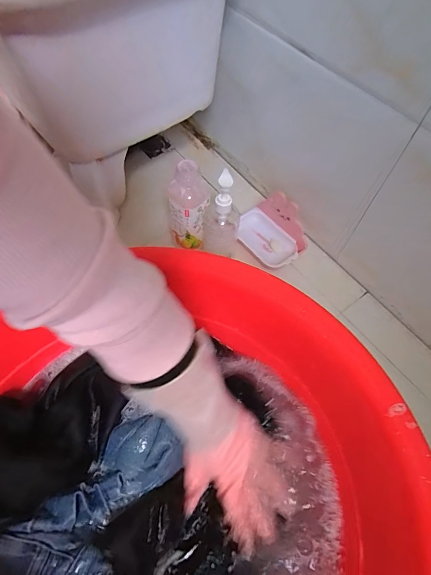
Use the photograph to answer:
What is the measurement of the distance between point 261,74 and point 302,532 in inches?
26.40

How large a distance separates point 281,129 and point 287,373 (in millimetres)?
453

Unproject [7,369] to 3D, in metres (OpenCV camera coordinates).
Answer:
(-0.249, 0.098, 0.396)

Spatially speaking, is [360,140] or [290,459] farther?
[360,140]

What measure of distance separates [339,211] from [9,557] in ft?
2.160

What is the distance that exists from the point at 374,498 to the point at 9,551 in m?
0.358

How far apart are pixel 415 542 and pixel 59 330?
1.129 ft

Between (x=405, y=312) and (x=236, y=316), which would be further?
(x=405, y=312)

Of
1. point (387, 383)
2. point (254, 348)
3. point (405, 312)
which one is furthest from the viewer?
point (405, 312)

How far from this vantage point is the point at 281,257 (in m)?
0.651

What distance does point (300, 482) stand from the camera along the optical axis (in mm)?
392

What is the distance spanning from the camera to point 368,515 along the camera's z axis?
1.104 ft

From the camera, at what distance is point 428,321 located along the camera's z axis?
1.814 ft

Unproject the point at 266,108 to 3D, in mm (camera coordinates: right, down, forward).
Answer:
(96, -335, 620)

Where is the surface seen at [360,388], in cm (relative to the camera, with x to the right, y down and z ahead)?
(14.8, 10.4, 33.8)

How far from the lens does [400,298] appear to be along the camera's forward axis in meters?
0.578

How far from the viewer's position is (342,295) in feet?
2.108

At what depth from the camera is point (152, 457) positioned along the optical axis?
1.259 feet

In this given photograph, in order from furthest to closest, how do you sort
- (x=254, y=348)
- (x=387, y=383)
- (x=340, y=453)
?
(x=254, y=348) → (x=340, y=453) → (x=387, y=383)

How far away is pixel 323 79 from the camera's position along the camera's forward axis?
460 mm

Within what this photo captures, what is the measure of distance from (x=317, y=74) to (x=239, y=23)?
18.1 cm

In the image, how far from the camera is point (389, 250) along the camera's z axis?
568 millimetres

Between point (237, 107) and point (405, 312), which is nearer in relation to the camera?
point (405, 312)
